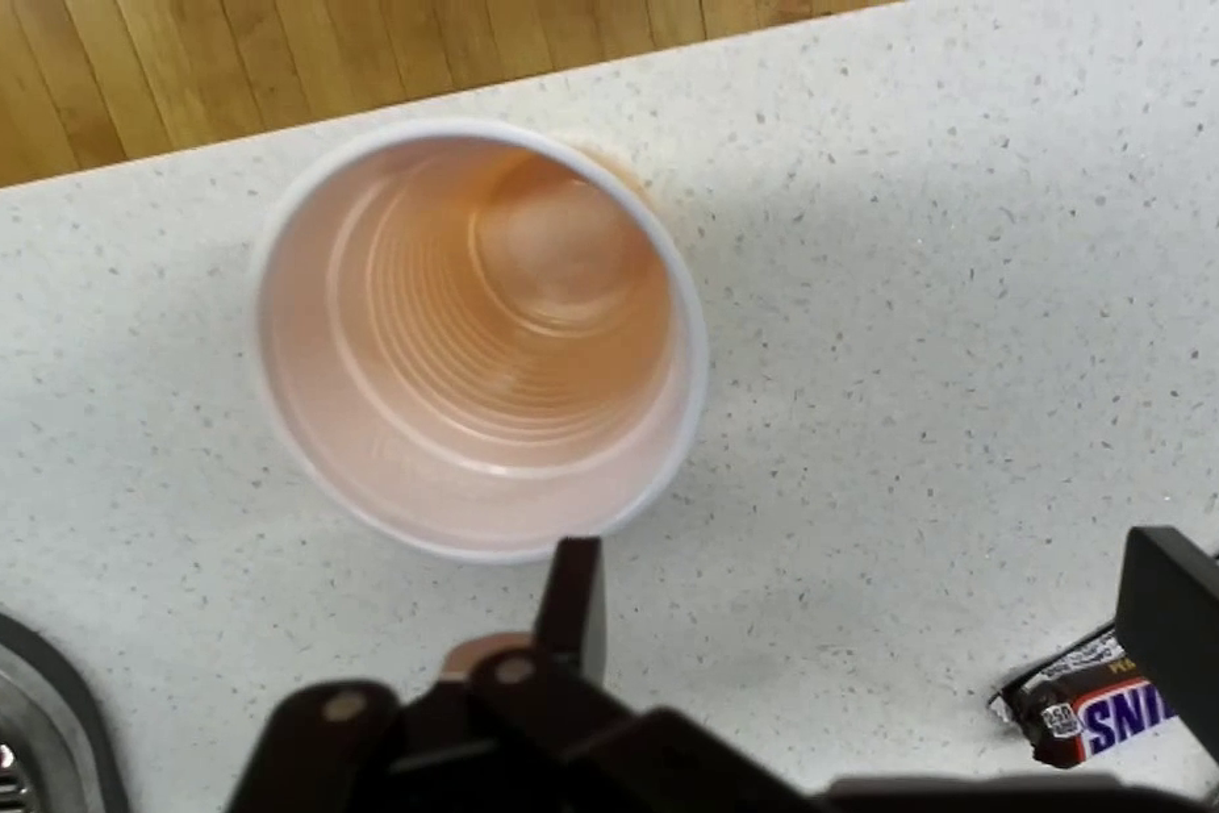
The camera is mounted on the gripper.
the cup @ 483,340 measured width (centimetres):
9.1
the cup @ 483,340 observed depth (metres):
0.284
